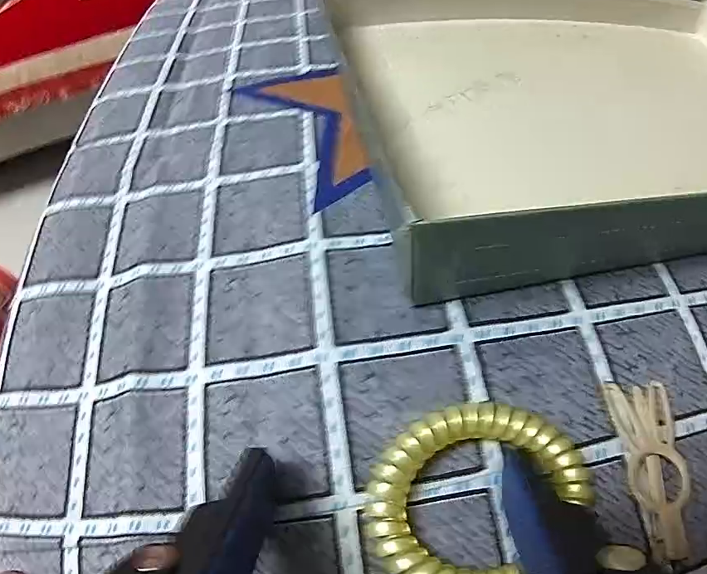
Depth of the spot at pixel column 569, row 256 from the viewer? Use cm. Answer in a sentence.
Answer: In this image, the depth of the spot at pixel column 569, row 256 is roughly 14.6 centimetres.
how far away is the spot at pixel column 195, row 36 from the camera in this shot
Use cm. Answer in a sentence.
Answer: Along the camera's viewing axis, the spot at pixel column 195, row 36 is 29.2 centimetres out.
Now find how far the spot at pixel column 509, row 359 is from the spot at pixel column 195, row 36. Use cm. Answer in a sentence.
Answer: The 3D distance between the spot at pixel column 195, row 36 and the spot at pixel column 509, row 359 comes to 28.0 centimetres.
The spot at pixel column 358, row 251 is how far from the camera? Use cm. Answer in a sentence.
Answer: The depth at the spot at pixel column 358, row 251 is 16.9 centimetres.
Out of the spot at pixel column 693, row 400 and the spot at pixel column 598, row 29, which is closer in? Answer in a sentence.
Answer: Between the spot at pixel column 598, row 29 and the spot at pixel column 693, row 400, the nearer to the camera turns out to be the spot at pixel column 693, row 400.
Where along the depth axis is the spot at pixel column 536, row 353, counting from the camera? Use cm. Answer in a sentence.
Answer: From the lens, the spot at pixel column 536, row 353 is about 14.1 centimetres away.
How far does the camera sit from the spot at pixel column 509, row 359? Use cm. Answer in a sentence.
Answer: The depth at the spot at pixel column 509, row 359 is 14.1 centimetres.
